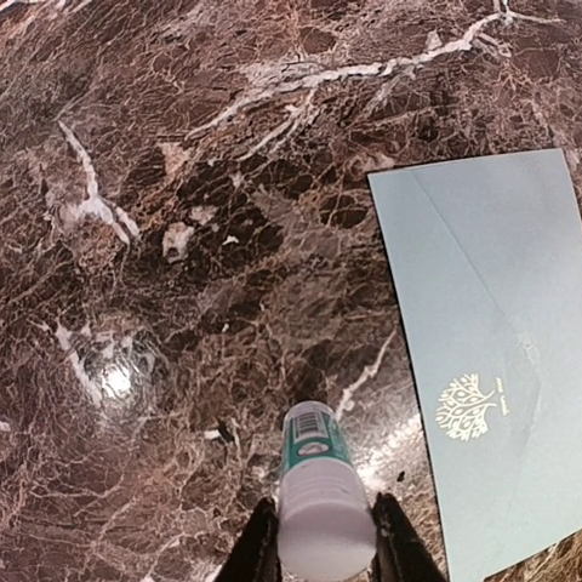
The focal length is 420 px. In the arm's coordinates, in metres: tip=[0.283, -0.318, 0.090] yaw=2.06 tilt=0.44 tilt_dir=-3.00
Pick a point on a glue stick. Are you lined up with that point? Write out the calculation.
Glue stick: pixel (325, 490)
Going straight down, the gripper lands at: (328, 513)
Offset right in the image ≈ -0.001 m
Offset up in the image ≈ 0.009 m
Image right, in the arm's axes = (cos(yaw), sin(yaw)) = (cos(2.06), sin(2.06)) = (-0.470, 0.883)
Image up, in the arm's axes = (-sin(yaw), cos(yaw)) = (-0.883, -0.470)
Move = offset right * image right + offset up * image up = -0.001 * (-0.470, 0.883) + 0.009 * (-0.883, -0.470) = (-0.007, -0.005) m
Goal = tip + move = (0.283, -0.318) + (-0.007, -0.005) = (0.276, -0.323) m
Distance to move = sqrt((-0.007)^2 + (-0.005)^2) = 0.009 m
Lined up (within 0.02 m)? 0.009 < 0.02, so yes
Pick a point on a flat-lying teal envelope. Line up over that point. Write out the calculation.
Flat-lying teal envelope: pixel (492, 340)
Going straight down, the gripper lands at: (328, 513)
Offset right in the image ≈ 0.089 m
Offset up in the image ≈ 0.031 m
Image right, in the arm's axes = (cos(yaw), sin(yaw)) = (cos(2.06), sin(2.06)) = (-0.470, 0.883)
Image up, in the arm's axes = (-sin(yaw), cos(yaw)) = (-0.883, -0.470)
Move = offset right * image right + offset up * image up = 0.089 * (-0.470, 0.883) + 0.031 * (-0.883, -0.470) = (-0.069, 0.064) m
Goal = tip + move = (0.283, -0.318) + (-0.069, 0.064) = (0.214, -0.254) m
Distance to move = sqrt((-0.069)^2 + 0.064^2) = 0.094 m
Lined up already (within 0.02 m)? 0.094 >= 0.02, so no
